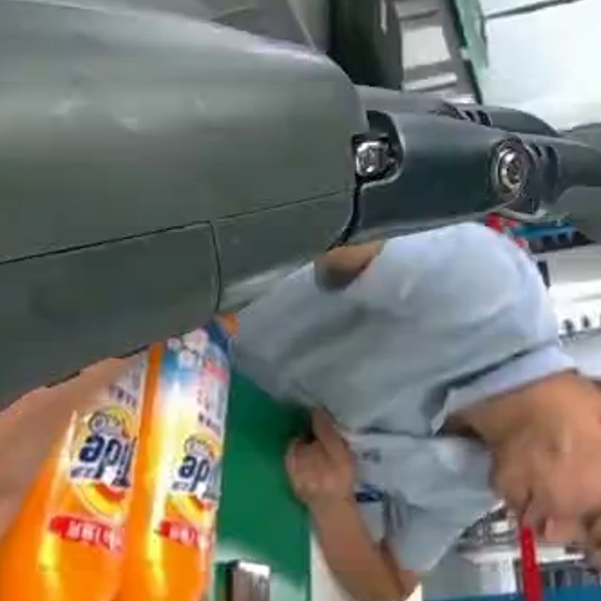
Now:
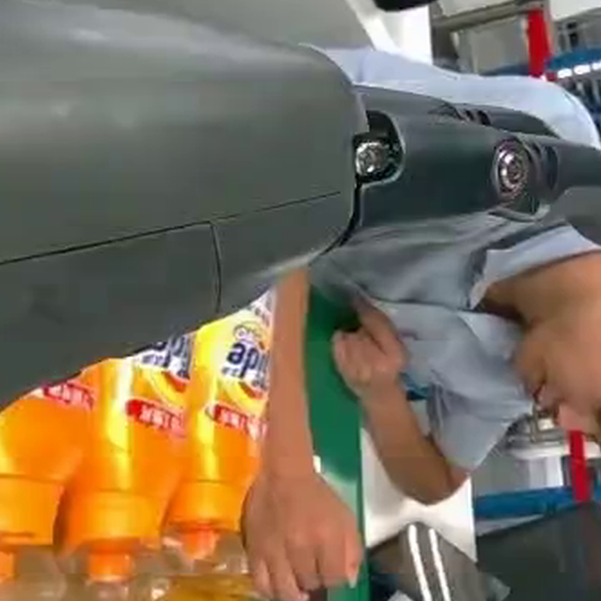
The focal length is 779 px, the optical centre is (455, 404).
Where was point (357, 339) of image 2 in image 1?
[310, 452]
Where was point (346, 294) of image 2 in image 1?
[305, 410]
